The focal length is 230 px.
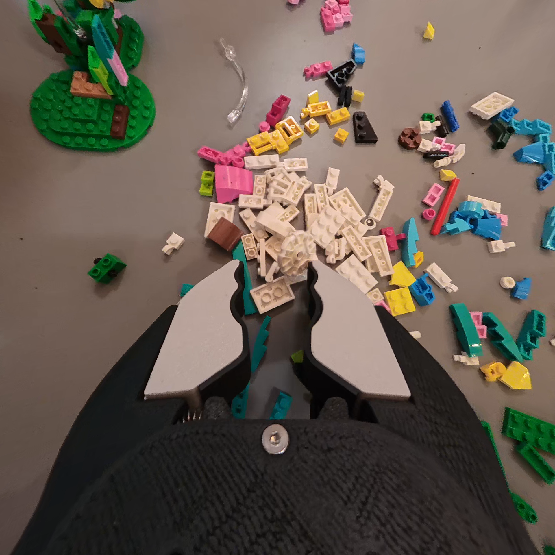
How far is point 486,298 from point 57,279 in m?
0.28

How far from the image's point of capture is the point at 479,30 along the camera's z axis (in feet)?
0.65

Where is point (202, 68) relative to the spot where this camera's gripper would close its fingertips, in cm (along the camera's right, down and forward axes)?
(-5.6, -14.9, 3.1)

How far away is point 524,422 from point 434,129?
0.20m

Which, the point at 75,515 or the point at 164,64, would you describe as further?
the point at 164,64

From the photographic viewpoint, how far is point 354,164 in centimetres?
16.9

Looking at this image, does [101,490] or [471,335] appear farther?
[471,335]

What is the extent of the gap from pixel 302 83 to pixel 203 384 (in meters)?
0.22

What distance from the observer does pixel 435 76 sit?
0.613ft

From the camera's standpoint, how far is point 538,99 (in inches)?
7.41

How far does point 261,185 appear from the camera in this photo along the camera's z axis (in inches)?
6.20

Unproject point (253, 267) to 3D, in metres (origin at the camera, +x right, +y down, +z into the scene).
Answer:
(-0.016, -0.006, 0.150)

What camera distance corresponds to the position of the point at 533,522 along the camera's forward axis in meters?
0.13

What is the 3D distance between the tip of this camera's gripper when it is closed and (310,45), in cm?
18.2

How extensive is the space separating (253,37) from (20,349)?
0.27 metres

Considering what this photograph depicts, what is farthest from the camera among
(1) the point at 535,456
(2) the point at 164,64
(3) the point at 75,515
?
(2) the point at 164,64

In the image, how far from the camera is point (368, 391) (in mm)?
63

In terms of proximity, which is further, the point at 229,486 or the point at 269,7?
the point at 269,7

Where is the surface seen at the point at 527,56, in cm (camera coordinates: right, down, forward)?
(21.0, -18.5, 19.5)

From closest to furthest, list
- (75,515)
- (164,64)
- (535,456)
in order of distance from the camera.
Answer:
1. (75,515)
2. (535,456)
3. (164,64)

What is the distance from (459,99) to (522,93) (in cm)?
5.5

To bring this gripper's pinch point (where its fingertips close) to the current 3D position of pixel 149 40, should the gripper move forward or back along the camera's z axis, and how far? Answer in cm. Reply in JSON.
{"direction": "forward", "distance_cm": 3.2}

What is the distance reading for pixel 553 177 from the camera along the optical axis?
172 millimetres

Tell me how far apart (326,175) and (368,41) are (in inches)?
4.96

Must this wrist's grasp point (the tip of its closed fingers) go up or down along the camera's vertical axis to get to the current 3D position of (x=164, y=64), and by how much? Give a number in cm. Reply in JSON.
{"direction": "up", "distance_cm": 15.1}

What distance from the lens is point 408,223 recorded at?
15.7 centimetres

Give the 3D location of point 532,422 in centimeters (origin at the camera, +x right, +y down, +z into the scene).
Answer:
(15.2, 8.7, 13.9)
